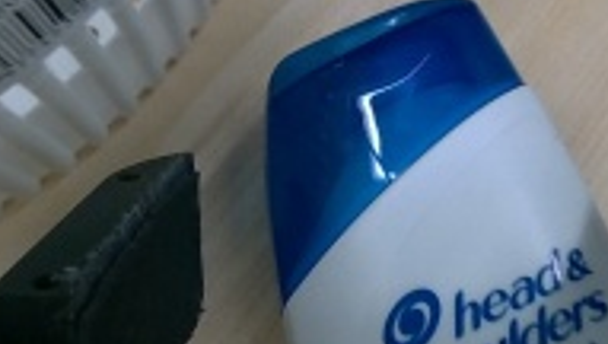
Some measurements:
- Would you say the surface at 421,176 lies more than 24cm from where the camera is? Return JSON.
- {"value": false}
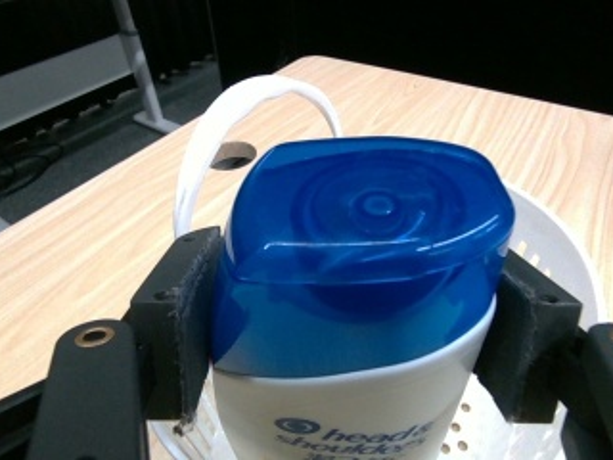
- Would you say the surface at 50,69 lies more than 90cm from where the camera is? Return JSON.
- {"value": true}
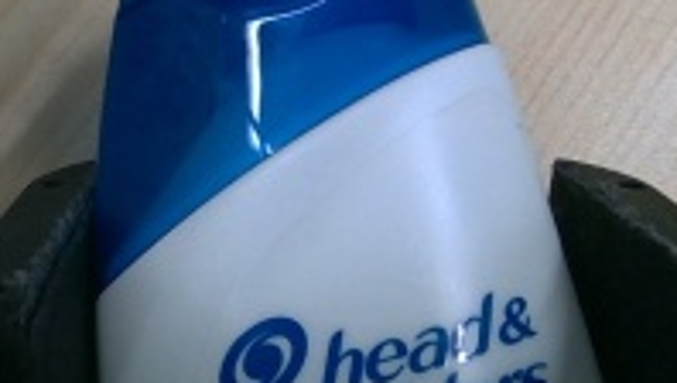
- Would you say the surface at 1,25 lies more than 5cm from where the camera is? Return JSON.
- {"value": true}
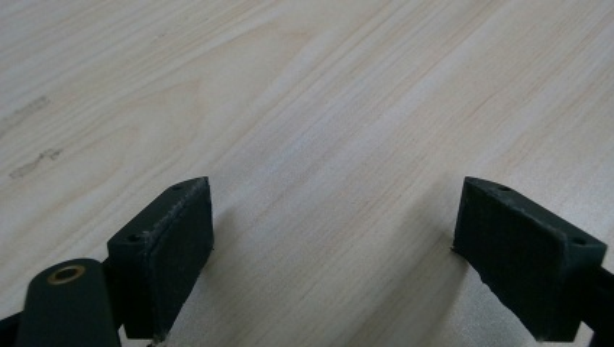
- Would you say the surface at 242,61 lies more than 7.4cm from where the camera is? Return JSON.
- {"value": true}
